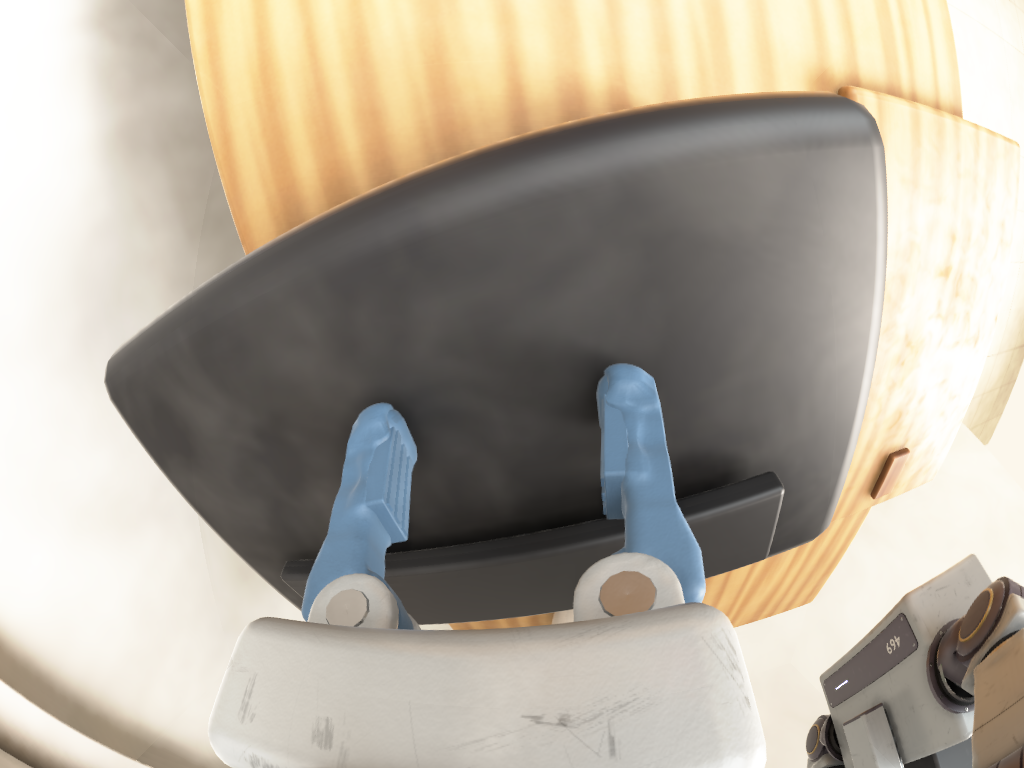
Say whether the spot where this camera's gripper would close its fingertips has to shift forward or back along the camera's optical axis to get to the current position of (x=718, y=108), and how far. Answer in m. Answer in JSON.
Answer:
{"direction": "back", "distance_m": 0.041}

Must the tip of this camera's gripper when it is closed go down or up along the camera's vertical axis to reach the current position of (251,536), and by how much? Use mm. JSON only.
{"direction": "down", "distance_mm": 67}

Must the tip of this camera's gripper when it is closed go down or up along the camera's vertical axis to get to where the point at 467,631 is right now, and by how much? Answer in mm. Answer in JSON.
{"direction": "down", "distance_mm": 22}

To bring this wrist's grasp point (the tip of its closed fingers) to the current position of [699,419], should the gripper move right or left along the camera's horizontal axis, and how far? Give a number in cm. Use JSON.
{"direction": "right", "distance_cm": 6.4}

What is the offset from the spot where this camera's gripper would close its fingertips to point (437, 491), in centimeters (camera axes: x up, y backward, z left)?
(-2.9, -2.1, 2.4)

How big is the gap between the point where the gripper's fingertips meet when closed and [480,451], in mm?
18

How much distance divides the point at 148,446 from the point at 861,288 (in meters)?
0.296

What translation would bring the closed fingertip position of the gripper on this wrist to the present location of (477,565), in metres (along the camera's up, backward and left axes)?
(-0.057, -0.019, 0.010)

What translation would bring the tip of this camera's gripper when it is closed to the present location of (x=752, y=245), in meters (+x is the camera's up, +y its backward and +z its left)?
(0.047, 0.028, -0.068)

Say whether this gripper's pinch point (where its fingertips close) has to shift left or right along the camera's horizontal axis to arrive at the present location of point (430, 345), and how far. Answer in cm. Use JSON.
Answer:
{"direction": "left", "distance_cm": 2.0}

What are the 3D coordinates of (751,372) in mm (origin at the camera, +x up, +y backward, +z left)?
(4, -115, -76)

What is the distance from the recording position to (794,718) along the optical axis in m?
0.628

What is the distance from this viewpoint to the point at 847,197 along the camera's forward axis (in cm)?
8.3

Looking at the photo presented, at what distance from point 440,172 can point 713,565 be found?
171 millimetres

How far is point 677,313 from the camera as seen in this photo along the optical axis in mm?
106

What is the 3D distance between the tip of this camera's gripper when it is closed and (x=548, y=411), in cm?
1.4

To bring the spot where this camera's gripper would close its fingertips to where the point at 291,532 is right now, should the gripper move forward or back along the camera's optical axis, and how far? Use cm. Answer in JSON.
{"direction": "forward", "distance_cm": 4.2}

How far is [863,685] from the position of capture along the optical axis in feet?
0.988

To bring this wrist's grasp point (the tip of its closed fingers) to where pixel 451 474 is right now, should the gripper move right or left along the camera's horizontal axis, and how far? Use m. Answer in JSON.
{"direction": "left", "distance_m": 0.018}

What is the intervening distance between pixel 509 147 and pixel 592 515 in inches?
5.03
